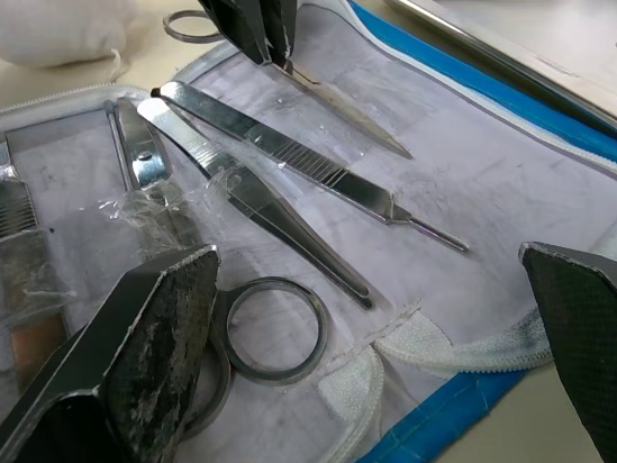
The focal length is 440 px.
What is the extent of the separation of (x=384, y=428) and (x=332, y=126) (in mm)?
94

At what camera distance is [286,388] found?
3.56 inches

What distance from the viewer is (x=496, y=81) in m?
0.151

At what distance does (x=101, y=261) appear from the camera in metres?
0.112

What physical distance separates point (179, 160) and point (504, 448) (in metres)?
0.116

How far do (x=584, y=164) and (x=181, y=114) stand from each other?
129mm

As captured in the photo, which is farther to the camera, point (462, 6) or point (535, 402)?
point (462, 6)

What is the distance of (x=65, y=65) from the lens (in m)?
0.201

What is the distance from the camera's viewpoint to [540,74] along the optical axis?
14.7cm

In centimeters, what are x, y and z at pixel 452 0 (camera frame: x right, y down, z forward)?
(7.2, -11.5, 21.4)

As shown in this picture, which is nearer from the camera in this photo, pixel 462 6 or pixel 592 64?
pixel 592 64

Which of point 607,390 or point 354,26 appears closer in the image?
point 607,390

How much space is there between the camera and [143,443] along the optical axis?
0.213ft

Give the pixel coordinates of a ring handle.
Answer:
[278,328]

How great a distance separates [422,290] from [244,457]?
5.2cm

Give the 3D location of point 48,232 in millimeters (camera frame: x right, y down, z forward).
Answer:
(-70, 0, 120)

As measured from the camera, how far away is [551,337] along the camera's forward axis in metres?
0.083

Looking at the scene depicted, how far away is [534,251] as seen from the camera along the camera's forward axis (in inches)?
3.64
